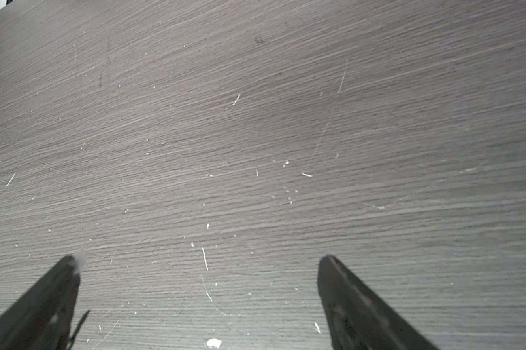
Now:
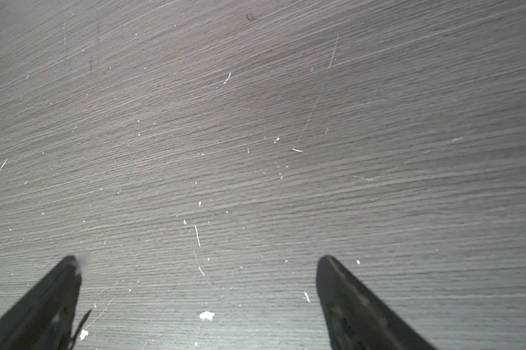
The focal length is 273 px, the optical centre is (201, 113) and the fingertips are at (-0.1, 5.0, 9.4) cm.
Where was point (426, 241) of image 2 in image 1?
[440, 273]
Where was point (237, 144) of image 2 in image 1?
[246, 166]
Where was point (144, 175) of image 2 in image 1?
[151, 195]
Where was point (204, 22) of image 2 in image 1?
[214, 43]
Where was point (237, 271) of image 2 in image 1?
[245, 298]
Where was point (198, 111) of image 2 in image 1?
[207, 132]
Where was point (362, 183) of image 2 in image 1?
[373, 211]
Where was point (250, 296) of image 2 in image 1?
[258, 324]
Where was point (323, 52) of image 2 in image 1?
[332, 76]
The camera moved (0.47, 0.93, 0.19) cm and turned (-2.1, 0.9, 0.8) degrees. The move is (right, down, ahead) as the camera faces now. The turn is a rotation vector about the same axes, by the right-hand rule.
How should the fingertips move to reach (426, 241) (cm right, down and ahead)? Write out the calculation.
Same point in image 1: (440, 273)
Lens distortion: small
Corrected for the turn = (440, 273) rotated by (2.1, -0.9, -0.8) degrees = (430, 255)
Disparity in y = 255 − 241 = 14 px
Pixels from centre = 255 − 113 = 142 px
Depth = (focal length × move down − pixels from centre × move ahead) ÷ disparity = (273 × 0.93 − 142 × 0.19) ÷ 14 = (253.89 − 26.98) ÷ 14 = 226.91 ÷ 14 = 16.2 cm
Right of the camera ≈ 13.4 cm
Down from the camera ≈ 7.1 cm
Offset = (right, down, depth) − fingertips = (13.4, 7.1, 16.2) − (-0.1, 5.0, 9.4) = (13.5, 2.1, 6.8) cm
Between the fingers? no
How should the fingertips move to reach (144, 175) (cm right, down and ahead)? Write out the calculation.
Same point in image 1: (151, 195)
Lens distortion: small, but non-square pixels can throw off triangulation
Estimated depth ≈ 27.5 cm
Right of the camera ≈ -5.8 cm
Down from the camera ≈ 5.9 cm
Offset = (right, down, depth) − fingertips = (-5.8, 5.9, 27.5) − (-0.1, 5.0, 9.4) = (-5.7, 0.9, 18.1) cm
Between the fingers? no
